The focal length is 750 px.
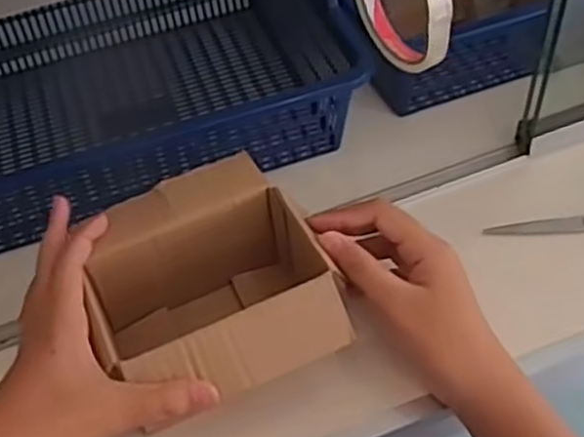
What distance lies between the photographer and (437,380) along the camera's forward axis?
0.43 m

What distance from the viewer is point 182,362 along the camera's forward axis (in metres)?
0.41

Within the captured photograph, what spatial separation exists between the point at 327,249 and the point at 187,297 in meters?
0.12

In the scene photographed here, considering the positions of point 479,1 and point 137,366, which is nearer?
point 137,366

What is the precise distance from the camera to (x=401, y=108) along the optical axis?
624mm

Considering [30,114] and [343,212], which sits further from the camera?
[30,114]

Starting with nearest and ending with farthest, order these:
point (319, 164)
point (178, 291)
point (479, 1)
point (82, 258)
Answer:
point (82, 258) → point (178, 291) → point (319, 164) → point (479, 1)

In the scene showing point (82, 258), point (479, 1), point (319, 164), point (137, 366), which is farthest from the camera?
point (479, 1)

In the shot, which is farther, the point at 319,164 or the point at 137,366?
the point at 319,164

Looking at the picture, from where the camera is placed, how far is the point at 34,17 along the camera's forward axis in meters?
0.72

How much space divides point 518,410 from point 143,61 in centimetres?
45.1

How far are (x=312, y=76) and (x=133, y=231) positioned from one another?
0.873 ft

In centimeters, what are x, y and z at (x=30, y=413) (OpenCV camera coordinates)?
(-13.3, 9.9, 37.8)

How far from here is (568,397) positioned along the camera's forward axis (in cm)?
156.8

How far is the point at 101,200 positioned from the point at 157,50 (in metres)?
0.18

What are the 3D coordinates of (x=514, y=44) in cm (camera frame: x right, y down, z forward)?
(19.4, -15.3, 66.7)

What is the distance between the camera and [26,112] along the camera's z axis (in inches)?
26.04

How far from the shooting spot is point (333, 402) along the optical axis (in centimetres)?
48.6

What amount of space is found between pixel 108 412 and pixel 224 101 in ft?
1.10

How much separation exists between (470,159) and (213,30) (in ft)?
0.93

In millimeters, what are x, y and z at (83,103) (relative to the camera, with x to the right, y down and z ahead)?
(-188, -104, 665)

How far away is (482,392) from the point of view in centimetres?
42.5

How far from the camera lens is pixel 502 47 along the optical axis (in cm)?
66.8
